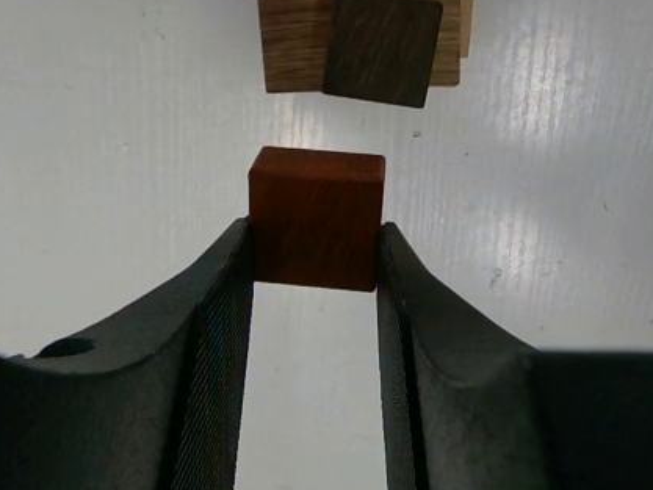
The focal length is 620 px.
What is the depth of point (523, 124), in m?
0.249
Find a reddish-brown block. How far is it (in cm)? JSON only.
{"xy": [313, 198], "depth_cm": 13.7}
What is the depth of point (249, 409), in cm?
30.6
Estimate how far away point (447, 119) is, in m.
0.249
